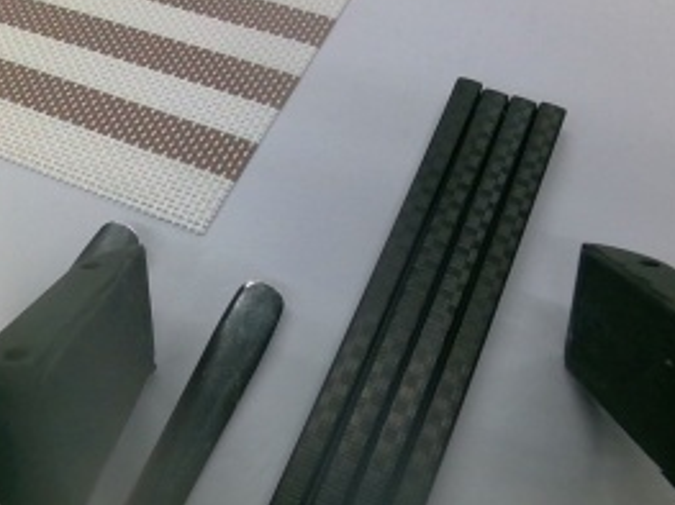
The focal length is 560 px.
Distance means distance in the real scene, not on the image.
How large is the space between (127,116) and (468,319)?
0.297ft

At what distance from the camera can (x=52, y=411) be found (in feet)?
0.195

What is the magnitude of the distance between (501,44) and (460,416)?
9.5cm

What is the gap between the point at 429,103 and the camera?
133mm

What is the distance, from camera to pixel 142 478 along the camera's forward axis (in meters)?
0.092

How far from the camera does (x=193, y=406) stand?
9.7cm

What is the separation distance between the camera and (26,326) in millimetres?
63

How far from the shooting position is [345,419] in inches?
3.75

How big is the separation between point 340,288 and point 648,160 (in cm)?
7.5

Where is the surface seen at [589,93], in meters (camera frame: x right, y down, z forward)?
(0.060, -0.038, 0.135)

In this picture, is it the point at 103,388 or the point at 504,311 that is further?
the point at 504,311

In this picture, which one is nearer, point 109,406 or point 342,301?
point 109,406

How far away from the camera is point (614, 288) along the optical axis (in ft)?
0.259

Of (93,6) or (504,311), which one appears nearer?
(504,311)

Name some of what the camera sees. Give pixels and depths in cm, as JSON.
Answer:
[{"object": "spoon handle", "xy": [209, 396], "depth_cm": 9.8}, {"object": "rods", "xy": [422, 319], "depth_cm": 10.3}]

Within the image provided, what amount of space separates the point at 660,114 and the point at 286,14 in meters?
0.096

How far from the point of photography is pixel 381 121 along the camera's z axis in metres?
0.130

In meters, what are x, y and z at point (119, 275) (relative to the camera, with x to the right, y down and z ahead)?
(-0.031, 0.003, 0.077)
